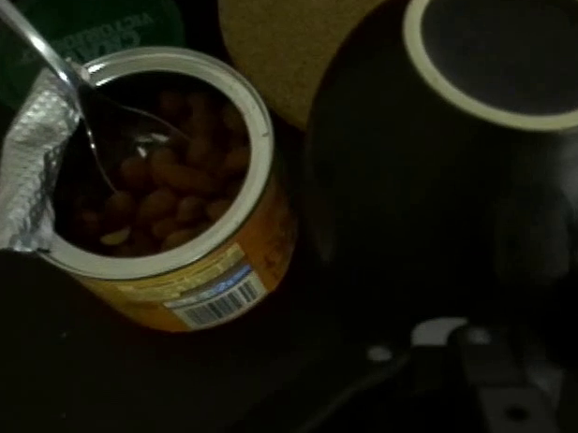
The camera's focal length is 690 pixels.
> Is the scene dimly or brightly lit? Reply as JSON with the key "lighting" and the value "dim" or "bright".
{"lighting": "dim"}
> Pixel (x=422, y=216) or pixel (x=199, y=263): which one is farther away from the camera?
pixel (x=199, y=263)
> How far apart, point to point, are pixel (x=156, y=155) and the spot at (x=405, y=177)?
5.2 inches
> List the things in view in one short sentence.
There is an open can of what look like nuts with a metal spoon in it and a peeled foil lid, a large dark rounded object with a pale ring, a tan cork-like surface, something green with lettering, and dark gripper-like parts at the bottom.
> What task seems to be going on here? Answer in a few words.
Possibly scooping nuts from a can
> Given 13 inches, is the spot at (x=405, y=177) nearer the camera than that?
yes
> I need to know which is nearer the camera, pixel (x=548, y=112) or pixel (x=155, y=114).
pixel (x=548, y=112)
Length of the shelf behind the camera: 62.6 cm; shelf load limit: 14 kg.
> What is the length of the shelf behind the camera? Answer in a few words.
62.6 cm
